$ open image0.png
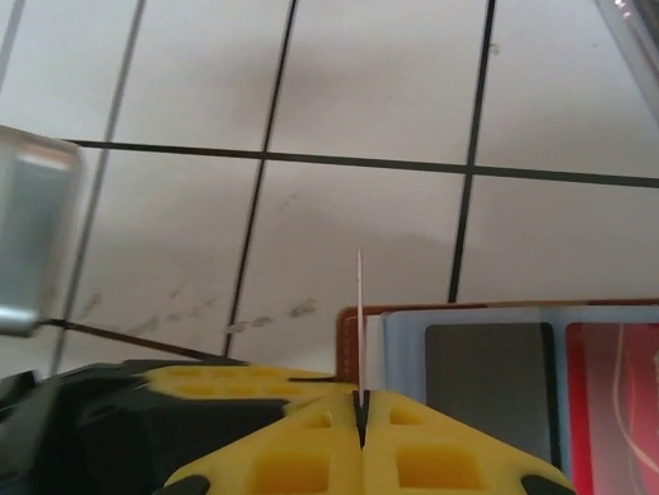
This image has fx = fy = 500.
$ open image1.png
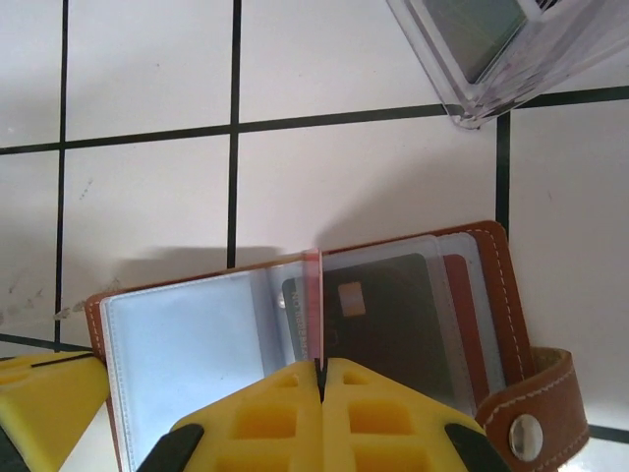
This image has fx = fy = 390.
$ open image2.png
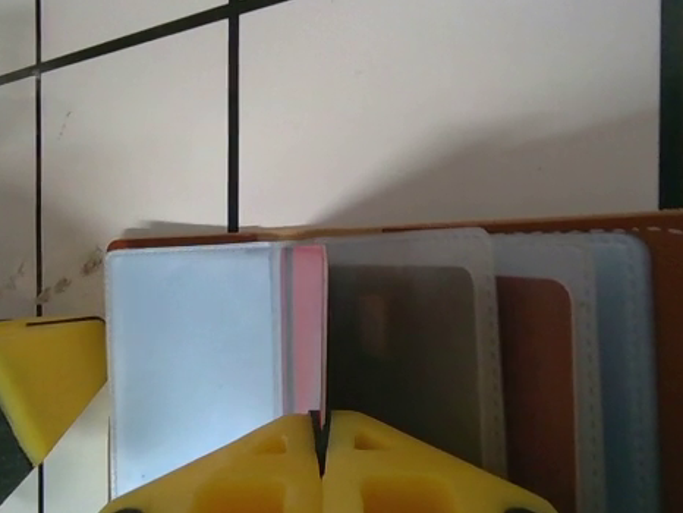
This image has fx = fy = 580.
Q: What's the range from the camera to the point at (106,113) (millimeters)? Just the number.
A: 182
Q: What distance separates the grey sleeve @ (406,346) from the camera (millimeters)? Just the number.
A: 119
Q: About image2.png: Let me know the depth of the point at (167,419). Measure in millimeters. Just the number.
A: 156
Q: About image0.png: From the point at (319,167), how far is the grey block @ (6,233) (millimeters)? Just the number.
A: 151
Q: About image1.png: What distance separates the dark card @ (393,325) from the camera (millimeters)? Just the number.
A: 121
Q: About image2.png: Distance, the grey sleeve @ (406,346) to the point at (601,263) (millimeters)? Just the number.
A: 41
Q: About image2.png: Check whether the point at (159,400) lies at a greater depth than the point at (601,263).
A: Yes
